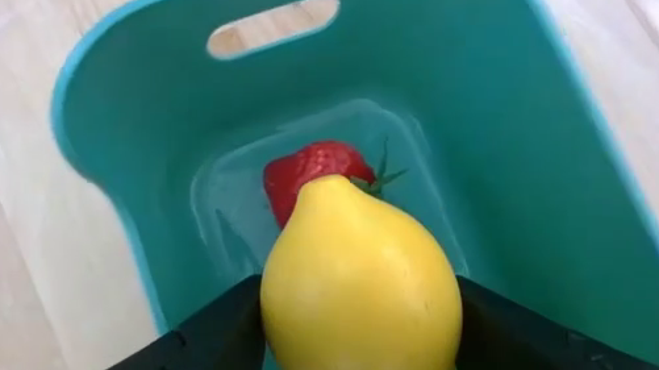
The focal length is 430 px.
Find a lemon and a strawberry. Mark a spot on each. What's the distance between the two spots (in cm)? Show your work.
Lemon: at (361, 324), depth ≈ 7.9 cm
Strawberry: at (313, 159), depth ≈ 12.4 cm
Gap in the image plane ≈ 3.8 cm
Depth gap = 12.4 − 7.9 = 4.5 cm
Straight-line distance = √(gap in the image plane² + depth gap²) = √(3.8² + 4.5²) = 5.9 cm
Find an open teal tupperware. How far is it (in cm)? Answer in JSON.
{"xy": [115, 156], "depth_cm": 10.4}
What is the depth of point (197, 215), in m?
0.134
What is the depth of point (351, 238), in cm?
8.1
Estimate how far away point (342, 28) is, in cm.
12.5
